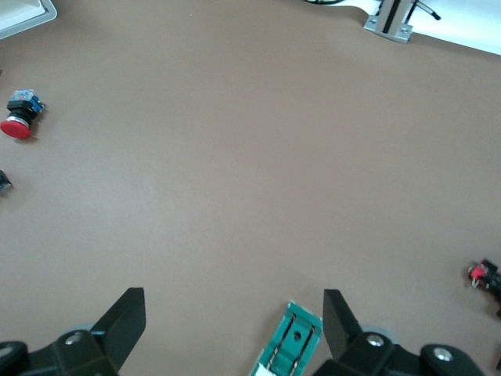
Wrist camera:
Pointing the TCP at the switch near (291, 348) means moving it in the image down.
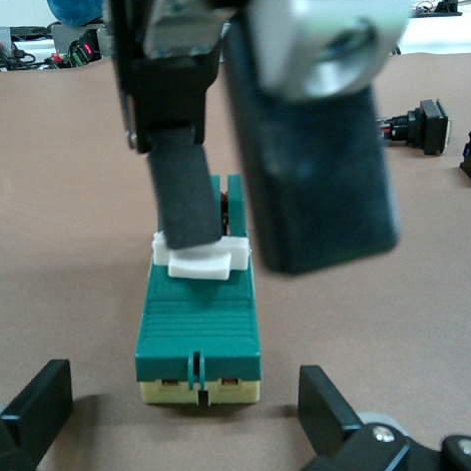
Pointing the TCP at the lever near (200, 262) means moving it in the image up.
